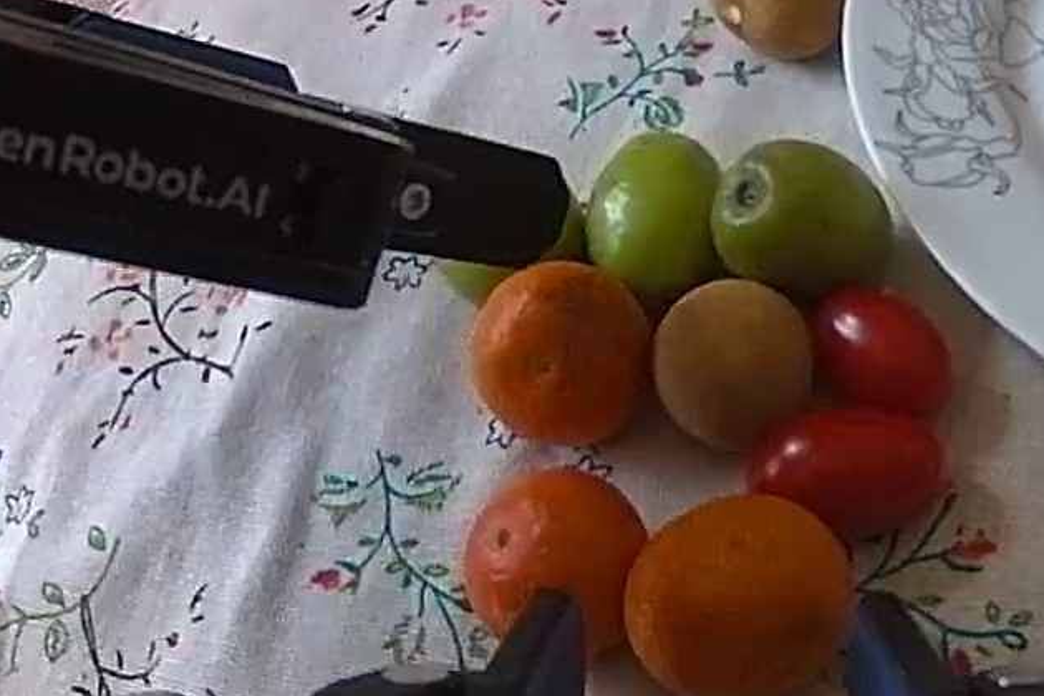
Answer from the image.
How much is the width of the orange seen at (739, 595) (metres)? 0.032
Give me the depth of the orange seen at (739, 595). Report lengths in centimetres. 16.9
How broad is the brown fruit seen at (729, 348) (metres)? 0.027
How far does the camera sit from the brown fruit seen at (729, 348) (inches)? 8.0
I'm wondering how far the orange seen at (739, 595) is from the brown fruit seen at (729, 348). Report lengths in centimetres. 4.8
